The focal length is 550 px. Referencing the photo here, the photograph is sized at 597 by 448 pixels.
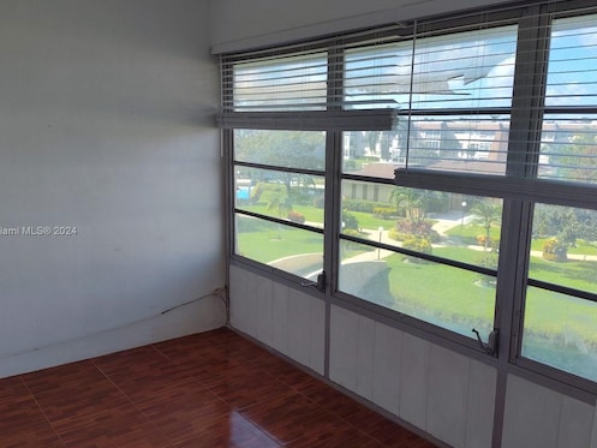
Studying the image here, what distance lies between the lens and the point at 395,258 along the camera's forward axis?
124 inches

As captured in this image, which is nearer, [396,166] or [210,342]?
[396,166]

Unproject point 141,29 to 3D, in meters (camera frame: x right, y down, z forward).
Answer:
(-1.11, -1.38, 3.90)

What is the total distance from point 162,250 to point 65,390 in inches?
47.6

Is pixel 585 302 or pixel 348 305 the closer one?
pixel 585 302

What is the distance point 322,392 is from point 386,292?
2.77ft

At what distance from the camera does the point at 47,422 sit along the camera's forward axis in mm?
3151

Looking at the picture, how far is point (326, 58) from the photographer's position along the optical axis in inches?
134

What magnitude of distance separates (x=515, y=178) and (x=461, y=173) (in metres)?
0.28

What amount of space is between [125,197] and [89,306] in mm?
829

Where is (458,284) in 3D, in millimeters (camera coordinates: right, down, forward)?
(828, 311, 2810)

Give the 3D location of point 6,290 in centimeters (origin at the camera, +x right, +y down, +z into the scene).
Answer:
(-192, 43, 361)

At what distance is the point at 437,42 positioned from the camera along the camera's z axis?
2.70 m

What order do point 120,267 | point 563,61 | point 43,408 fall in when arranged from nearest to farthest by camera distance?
1. point 563,61
2. point 43,408
3. point 120,267

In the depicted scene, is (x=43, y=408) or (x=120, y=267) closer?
(x=43, y=408)

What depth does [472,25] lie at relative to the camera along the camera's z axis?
2.55m

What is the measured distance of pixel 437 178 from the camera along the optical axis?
2637mm

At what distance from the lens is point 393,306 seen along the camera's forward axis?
317cm

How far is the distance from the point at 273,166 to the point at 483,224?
1783 mm

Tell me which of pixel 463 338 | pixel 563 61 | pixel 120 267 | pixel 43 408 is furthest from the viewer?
pixel 120 267

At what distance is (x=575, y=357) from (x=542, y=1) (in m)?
1.52

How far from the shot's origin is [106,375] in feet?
12.3

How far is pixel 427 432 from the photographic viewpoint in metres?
2.99
